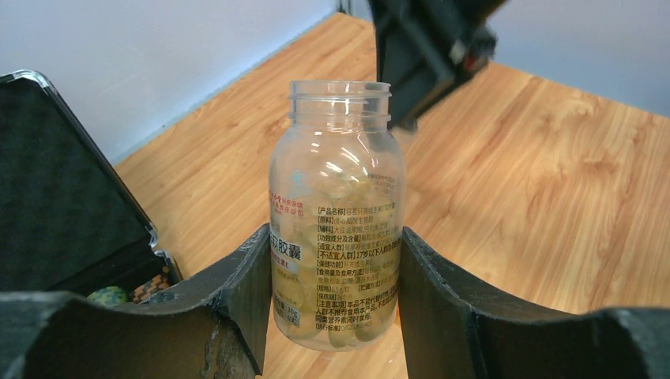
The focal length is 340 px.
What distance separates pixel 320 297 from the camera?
0.112 m

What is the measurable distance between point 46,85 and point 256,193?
0.249 metres

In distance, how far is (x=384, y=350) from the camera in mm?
350

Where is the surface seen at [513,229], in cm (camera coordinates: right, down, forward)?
(21.4, 4.6, 42.3)

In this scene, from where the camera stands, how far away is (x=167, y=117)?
59.3 cm

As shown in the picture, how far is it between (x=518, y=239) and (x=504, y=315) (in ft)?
1.321

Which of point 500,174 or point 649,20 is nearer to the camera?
point 500,174

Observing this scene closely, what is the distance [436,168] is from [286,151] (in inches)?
16.20

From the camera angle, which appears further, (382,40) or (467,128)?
(467,128)

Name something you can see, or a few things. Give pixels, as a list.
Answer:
- clear pill bottle (338,181)

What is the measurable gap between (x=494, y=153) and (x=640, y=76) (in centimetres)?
31.0

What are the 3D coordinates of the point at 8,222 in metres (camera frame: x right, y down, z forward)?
(-0.327, 0.029, 0.332)

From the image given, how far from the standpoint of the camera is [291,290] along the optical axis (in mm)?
116

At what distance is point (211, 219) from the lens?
46.0 cm

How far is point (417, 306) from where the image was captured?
0.106 m

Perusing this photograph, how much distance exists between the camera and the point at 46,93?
317 millimetres

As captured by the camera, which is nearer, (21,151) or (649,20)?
(21,151)

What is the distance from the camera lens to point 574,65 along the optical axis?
607 mm
